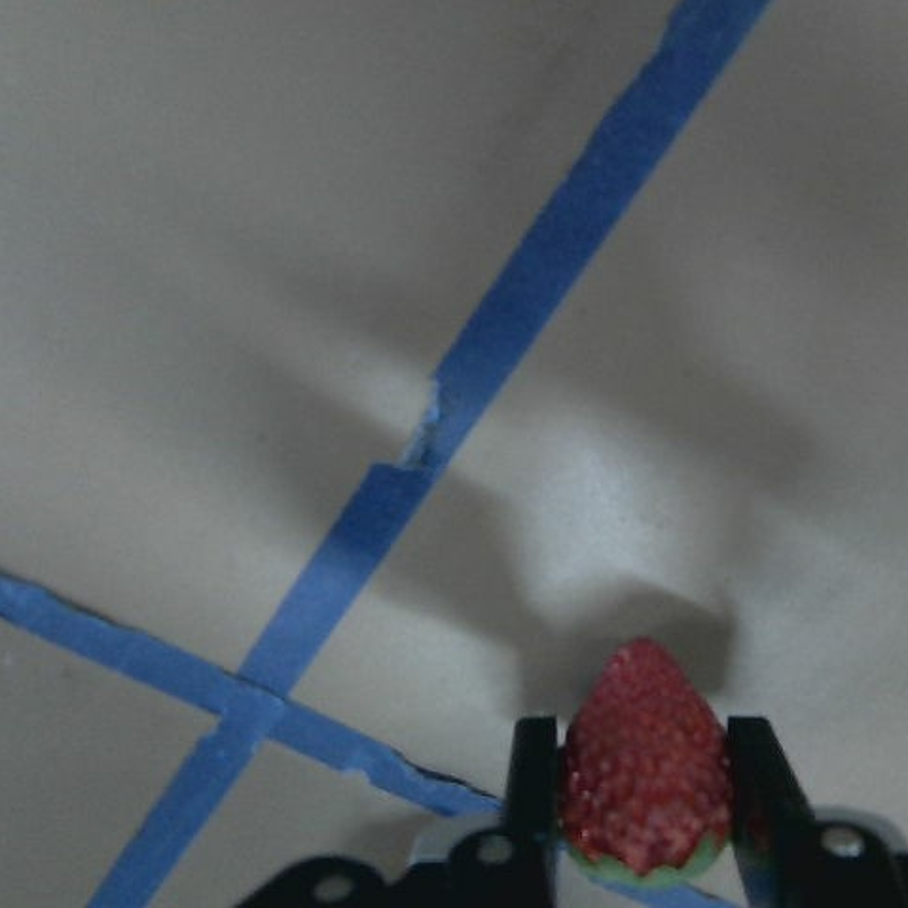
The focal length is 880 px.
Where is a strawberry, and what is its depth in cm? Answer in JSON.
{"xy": [645, 789], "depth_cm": 13.5}
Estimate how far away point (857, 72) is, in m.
0.118
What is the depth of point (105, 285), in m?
0.123
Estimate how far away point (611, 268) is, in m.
0.127
